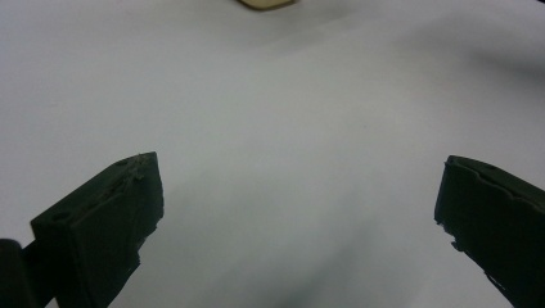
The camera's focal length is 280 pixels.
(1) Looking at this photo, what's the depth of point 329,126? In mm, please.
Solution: 201 mm
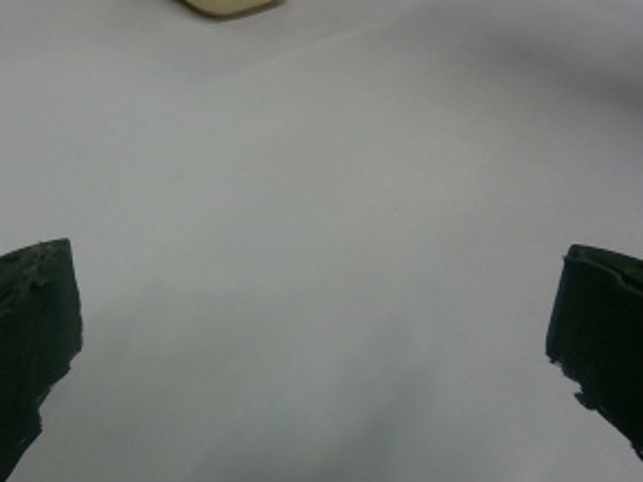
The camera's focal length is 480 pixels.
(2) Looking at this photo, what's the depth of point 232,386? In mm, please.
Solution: 148 mm
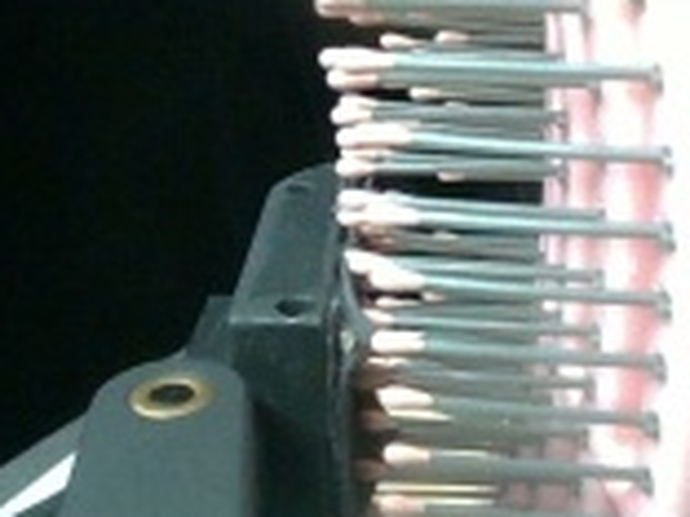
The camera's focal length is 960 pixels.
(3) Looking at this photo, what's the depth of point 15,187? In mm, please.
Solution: 1190 mm
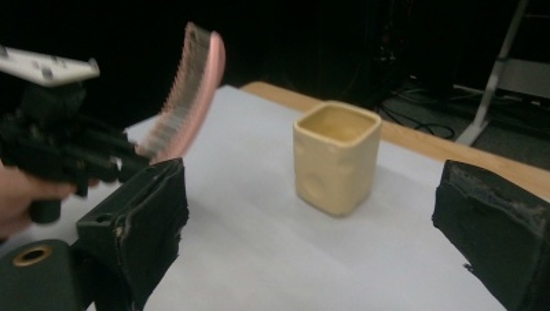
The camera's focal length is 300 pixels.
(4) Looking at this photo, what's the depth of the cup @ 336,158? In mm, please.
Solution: 307 mm
